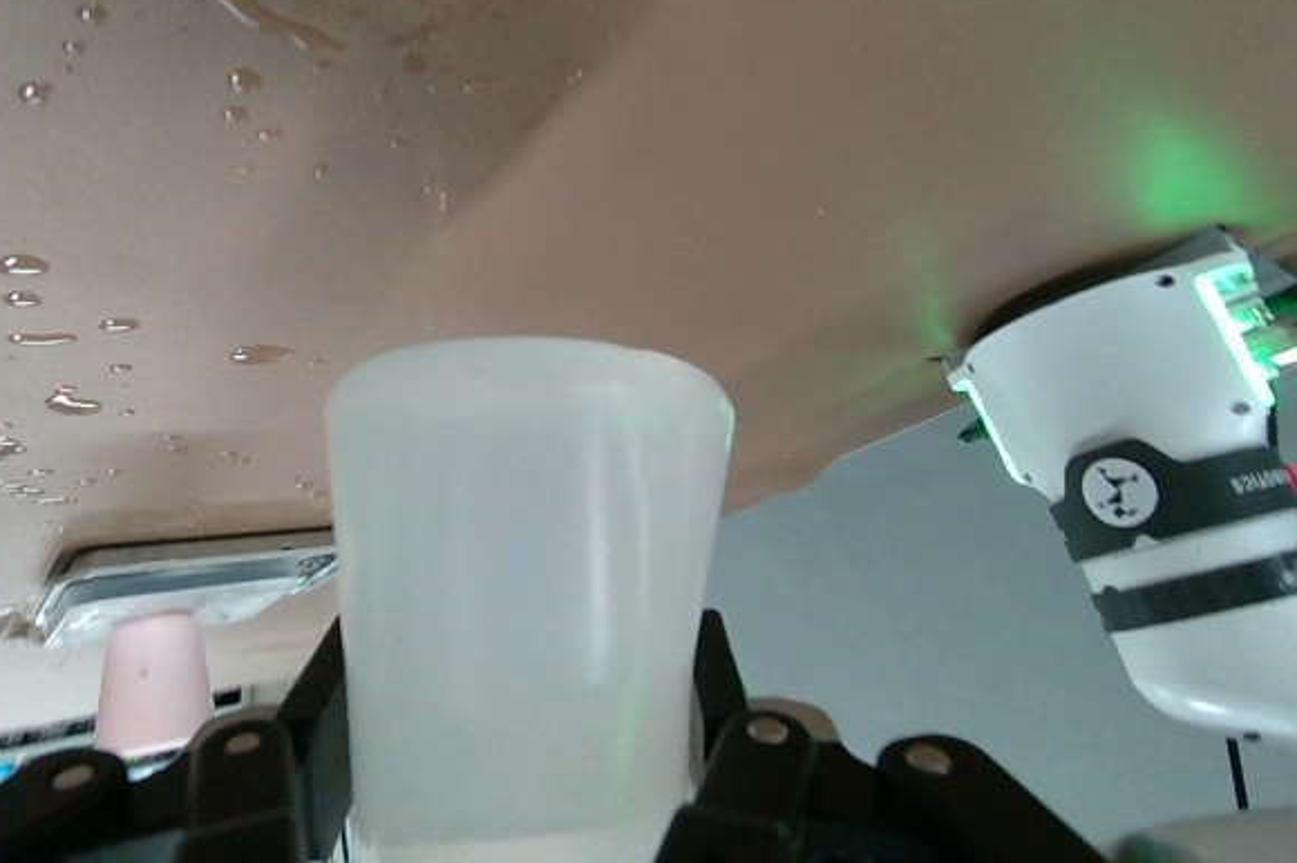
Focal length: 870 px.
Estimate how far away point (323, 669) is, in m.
0.13
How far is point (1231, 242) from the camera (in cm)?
49.0
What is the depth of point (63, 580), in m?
0.53
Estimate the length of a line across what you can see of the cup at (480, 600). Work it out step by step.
Physical size ≈ 5.6 cm
Edges: (341, 600), (701, 600)
Size in pixels = 701 − 341 = 360 px
